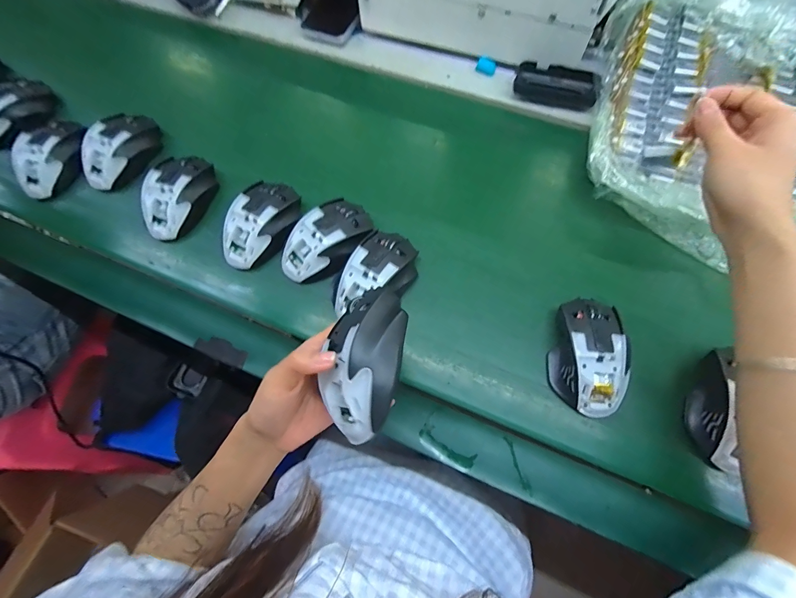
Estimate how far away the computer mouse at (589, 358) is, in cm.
36.6
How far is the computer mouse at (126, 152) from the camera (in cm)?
49.2
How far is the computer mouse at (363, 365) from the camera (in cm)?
26.7
